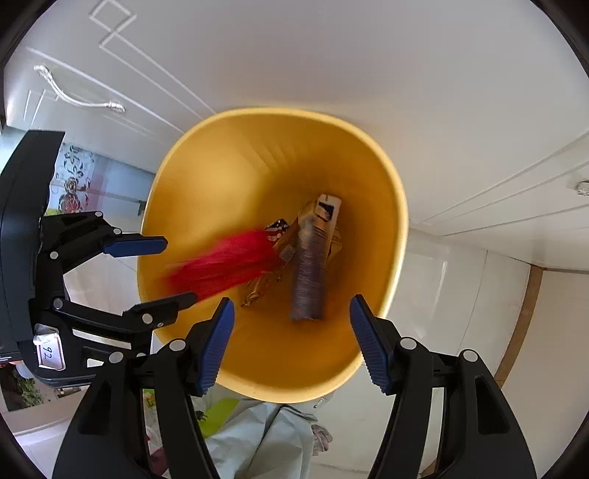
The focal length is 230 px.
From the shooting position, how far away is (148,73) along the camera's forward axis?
4.16 inches

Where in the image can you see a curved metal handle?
(70,100)

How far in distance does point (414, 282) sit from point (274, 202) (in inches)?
17.03

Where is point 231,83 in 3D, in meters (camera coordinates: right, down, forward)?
(-0.043, -0.109, 0.124)

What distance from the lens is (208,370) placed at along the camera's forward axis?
0.073 metres

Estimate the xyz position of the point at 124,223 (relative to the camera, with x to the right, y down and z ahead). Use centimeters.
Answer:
(-61.8, -7.1, 65.8)

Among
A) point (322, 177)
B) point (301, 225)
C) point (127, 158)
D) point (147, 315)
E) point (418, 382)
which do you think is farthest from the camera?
point (127, 158)

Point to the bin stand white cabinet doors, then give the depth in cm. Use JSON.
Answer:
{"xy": [258, 55], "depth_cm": 9.2}

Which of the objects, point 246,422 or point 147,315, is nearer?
point 147,315

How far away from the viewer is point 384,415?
1.763 ft

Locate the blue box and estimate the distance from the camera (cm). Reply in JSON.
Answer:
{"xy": [309, 273], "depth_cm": 27.1}

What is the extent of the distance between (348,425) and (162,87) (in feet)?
2.989

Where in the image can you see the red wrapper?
(225, 264)

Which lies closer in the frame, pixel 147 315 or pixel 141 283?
pixel 147 315

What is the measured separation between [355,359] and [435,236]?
522 mm

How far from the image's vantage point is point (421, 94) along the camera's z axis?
0.087 m

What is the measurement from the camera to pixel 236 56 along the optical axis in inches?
3.69

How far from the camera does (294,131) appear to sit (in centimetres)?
16.9

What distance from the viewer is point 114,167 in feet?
1.731

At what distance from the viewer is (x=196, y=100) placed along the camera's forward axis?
0.498 feet

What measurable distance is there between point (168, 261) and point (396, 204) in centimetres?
20.4
